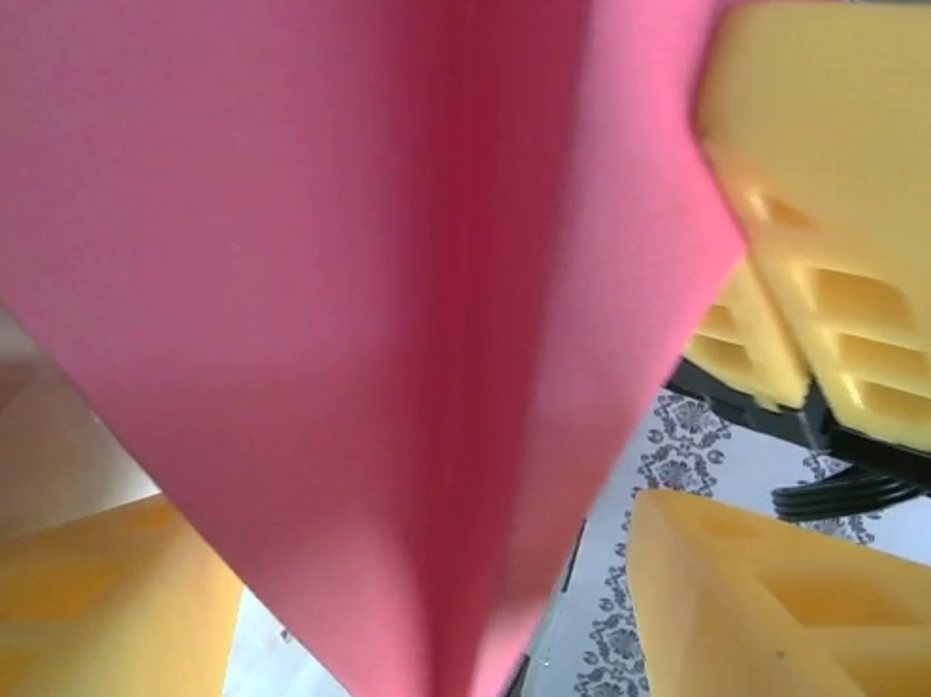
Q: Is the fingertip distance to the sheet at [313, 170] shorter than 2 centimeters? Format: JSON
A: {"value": false}
